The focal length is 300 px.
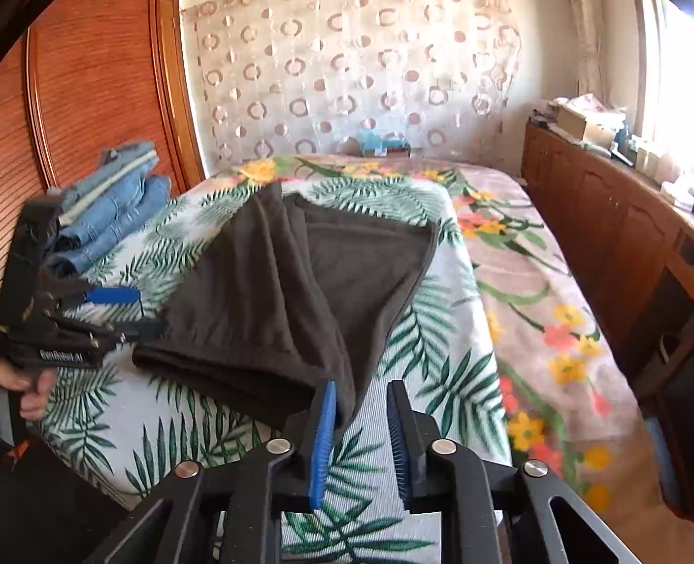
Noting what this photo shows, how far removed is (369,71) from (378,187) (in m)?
1.787

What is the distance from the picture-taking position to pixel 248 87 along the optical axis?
1820mm

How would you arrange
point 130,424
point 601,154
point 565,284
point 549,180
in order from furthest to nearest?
point 549,180
point 601,154
point 565,284
point 130,424

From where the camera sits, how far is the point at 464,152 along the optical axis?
6.223ft

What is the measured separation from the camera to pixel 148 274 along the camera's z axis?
32.3 cm

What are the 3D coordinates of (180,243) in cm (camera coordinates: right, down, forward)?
(-22.6, -5.7, 37.0)

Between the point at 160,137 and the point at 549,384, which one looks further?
the point at 160,137

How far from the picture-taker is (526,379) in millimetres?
455

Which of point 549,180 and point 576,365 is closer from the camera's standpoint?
point 576,365

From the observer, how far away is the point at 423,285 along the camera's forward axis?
0.861 feet

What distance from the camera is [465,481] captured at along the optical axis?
0.182 feet

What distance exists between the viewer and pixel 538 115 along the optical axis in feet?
5.089

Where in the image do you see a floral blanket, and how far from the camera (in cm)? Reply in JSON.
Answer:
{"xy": [550, 292], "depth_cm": 62.8}

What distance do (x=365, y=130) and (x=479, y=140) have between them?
2.625ft

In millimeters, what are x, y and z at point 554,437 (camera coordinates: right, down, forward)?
(331, 241, 357)

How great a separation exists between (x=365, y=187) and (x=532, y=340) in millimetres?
434

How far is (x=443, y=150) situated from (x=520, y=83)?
0.793 metres

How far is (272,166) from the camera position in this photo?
55.11 inches
